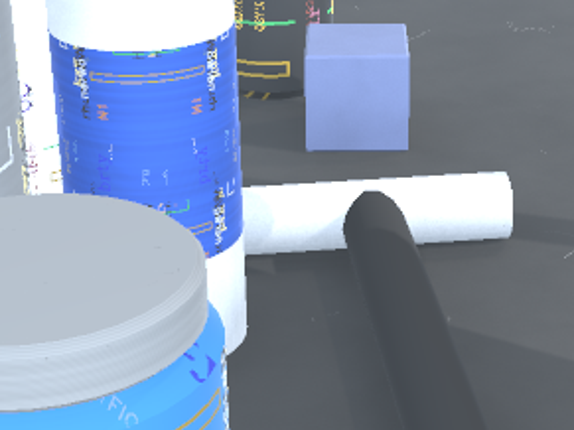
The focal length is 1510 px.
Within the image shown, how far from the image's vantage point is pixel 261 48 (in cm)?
73.3

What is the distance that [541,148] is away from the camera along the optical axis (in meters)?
0.686

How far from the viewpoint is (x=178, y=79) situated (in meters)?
0.474

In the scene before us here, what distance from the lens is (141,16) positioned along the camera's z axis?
0.463m

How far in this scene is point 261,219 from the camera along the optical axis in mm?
580
